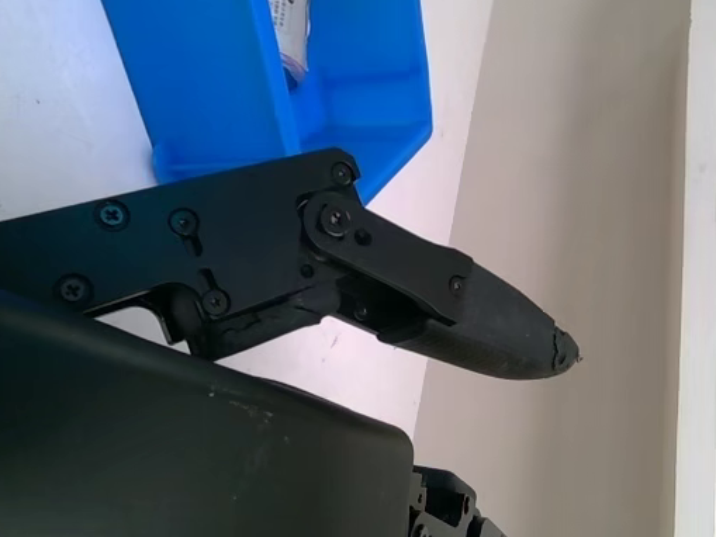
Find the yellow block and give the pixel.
No yellow block in view, so I can't say.

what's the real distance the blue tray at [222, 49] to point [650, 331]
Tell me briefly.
A straight line from the blue tray at [222, 49] to point [650, 331] would be 43.9 cm long.

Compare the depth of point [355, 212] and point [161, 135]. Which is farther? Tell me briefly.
Of point [355, 212] and point [161, 135], the more remote from the camera is point [161, 135].

